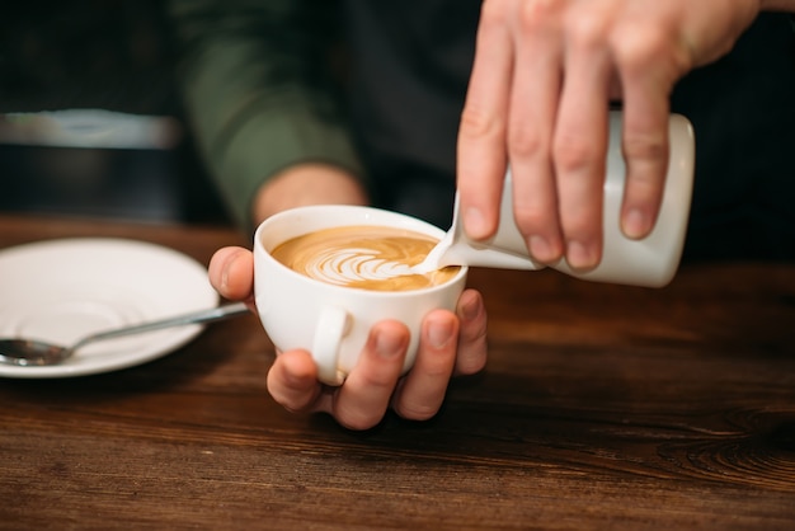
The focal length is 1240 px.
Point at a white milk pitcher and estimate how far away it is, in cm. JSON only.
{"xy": [617, 247], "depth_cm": 50.4}
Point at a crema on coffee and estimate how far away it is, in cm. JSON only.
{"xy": [363, 258], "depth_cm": 56.4}
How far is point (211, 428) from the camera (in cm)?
55.4
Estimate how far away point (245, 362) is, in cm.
61.7
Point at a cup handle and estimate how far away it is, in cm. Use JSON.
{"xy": [329, 344], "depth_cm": 49.8}
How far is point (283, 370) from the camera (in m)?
0.51
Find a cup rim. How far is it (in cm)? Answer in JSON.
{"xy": [330, 225], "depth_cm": 58.8}
